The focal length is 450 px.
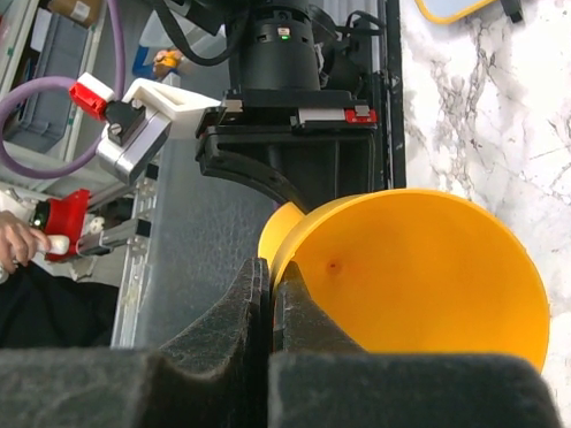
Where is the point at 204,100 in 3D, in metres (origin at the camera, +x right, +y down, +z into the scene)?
(-0.045, -0.063, 0.252)

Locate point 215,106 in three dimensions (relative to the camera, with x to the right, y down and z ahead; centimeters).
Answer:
(-3.9, -6.0, 25.1)

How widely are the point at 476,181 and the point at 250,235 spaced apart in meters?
0.321

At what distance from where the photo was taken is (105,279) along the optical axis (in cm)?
127.5

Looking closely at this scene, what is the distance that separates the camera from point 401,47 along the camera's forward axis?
531 mm

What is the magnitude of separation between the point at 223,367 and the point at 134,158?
0.660 ft

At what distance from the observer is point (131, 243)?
2.835 ft

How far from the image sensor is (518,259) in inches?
5.78

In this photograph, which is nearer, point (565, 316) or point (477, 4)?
point (565, 316)

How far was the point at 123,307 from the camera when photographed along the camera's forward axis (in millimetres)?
845

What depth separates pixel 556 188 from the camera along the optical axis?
0.367m

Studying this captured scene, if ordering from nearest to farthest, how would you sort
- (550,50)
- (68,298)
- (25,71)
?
(550,50) → (68,298) → (25,71)

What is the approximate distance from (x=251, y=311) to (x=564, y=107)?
392mm

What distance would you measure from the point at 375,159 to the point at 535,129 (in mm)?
170

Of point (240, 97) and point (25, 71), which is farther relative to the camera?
point (25, 71)

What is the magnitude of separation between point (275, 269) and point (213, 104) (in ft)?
0.485

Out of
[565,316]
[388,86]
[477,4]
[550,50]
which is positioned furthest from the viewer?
[388,86]

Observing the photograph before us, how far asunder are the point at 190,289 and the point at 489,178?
473mm

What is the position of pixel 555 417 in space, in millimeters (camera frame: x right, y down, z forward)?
(18, 14, 30)

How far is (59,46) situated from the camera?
2.178m

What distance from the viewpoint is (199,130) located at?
260 millimetres

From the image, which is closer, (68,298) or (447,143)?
(447,143)

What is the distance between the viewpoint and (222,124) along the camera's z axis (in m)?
0.251
